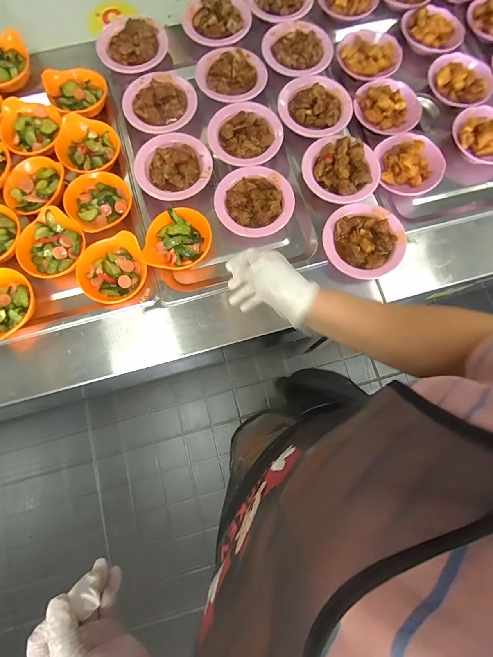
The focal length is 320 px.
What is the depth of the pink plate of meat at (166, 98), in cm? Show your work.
Edges: (121, 103), (197, 103)
True size: about 15.3 cm
Size in pixels = 197 - 121 = 76 px
Depth = focal length * true size / size in pixels = 320 * 15.3 / 76 = 64.4 cm
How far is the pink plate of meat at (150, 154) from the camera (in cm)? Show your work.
Edges: (133, 167), (213, 167)
True size: about 15.3 cm
Size in pixels = 213 - 133 = 80 px
Depth = focal length * true size / size in pixels = 320 * 15.3 / 80 = 61.2 cm
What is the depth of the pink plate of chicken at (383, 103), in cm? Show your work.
Edges: (353, 107), (421, 107)
True size: about 13.9 cm
Size in pixels = 421 - 353 = 68 px
Depth = focal length * true size / size in pixels = 320 * 13.9 / 68 = 65.4 cm
